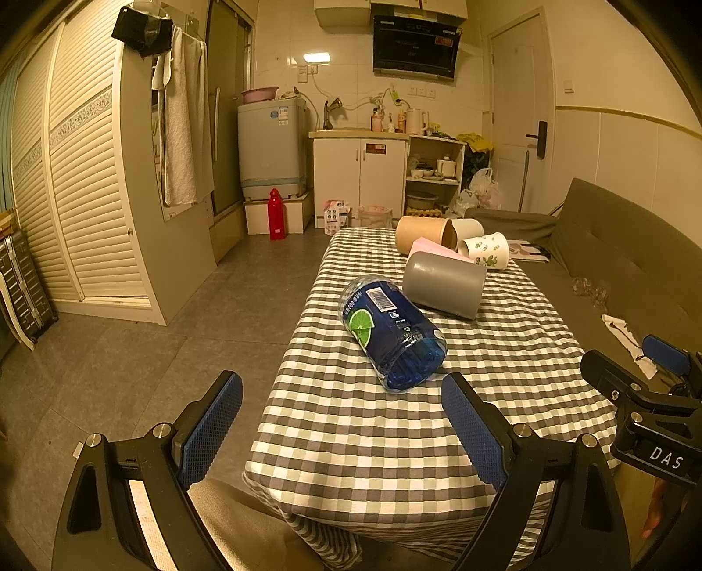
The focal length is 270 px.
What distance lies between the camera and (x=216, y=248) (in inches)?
64.02

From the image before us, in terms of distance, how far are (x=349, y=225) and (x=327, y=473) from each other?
205.7 cm

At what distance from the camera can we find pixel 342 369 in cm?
25.9

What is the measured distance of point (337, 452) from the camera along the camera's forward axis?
184 millimetres

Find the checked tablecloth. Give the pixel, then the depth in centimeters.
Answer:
[395, 439], 19.3 centimeters

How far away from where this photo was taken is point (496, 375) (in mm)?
244

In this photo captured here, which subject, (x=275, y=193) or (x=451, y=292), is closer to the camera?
(x=451, y=292)

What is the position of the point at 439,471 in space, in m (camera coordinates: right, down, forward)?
(0.075, 0.128, 0.165)

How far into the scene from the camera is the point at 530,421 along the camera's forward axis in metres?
0.19

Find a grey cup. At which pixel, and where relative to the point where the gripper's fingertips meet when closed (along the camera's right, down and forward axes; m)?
(442, 284), offset (0.124, -0.054, 0.178)

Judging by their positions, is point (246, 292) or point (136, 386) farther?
point (246, 292)

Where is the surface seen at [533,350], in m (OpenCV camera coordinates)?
(0.240, 0.062, 0.269)

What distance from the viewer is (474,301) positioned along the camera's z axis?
29.1 centimetres

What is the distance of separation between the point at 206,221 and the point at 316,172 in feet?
3.08

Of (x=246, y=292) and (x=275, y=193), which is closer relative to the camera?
(x=246, y=292)

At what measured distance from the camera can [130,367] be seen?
856 millimetres

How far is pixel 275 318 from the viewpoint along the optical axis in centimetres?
117.1

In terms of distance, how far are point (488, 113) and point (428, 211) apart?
3.822 feet

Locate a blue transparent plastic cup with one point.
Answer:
[393,334]

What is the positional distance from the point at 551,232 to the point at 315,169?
1677 mm
